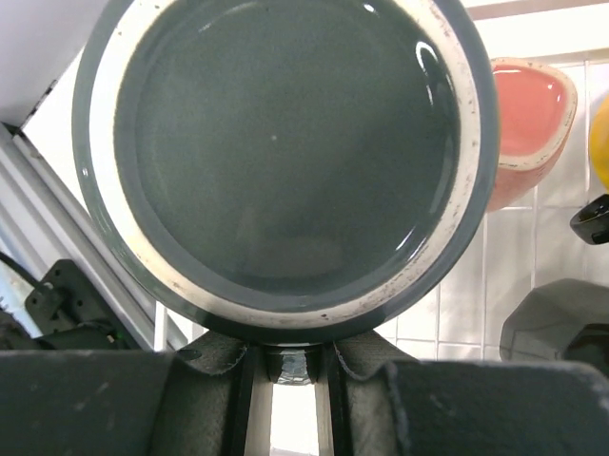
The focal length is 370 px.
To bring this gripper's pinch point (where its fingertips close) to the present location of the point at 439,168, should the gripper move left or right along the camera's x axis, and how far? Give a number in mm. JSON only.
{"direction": "right", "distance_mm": 30}

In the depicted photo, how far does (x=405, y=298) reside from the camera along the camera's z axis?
0.243 feet

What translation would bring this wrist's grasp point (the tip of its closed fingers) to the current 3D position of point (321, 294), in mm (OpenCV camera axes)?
(7, -8, -76)

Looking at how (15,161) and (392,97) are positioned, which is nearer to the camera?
(392,97)

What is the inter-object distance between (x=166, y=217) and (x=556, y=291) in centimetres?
20.8

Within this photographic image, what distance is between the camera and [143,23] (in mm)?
66

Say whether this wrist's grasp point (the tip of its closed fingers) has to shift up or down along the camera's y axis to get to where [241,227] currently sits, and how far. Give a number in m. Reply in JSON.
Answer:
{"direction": "up", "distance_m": 0.021}

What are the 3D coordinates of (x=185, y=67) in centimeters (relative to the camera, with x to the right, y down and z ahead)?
(-2.2, -3.1, 6.9)

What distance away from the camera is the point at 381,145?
0.071 m

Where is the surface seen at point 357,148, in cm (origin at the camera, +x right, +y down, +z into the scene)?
(1.0, -1.6, 7.1)

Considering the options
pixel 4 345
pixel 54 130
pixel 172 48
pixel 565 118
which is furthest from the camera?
pixel 54 130

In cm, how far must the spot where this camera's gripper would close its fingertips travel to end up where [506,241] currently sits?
18.3

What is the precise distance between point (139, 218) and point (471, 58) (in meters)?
0.069

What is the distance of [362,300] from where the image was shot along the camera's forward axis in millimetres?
73

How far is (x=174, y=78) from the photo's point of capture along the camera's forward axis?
0.227ft

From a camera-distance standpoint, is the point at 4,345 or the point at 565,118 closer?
the point at 565,118

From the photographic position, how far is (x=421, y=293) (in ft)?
0.245

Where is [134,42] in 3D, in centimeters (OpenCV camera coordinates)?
(-3.0, -3.4, 6.6)

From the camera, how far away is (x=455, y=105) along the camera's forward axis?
0.069 metres

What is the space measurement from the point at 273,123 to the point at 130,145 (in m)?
0.027

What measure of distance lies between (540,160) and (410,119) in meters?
0.100

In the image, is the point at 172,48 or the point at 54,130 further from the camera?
the point at 54,130

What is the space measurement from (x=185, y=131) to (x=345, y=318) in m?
0.048

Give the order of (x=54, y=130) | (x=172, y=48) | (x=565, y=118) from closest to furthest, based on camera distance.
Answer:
(x=172, y=48) → (x=565, y=118) → (x=54, y=130)

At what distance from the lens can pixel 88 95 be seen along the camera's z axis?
68mm

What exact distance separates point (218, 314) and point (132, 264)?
19mm

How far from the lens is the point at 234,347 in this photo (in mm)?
80
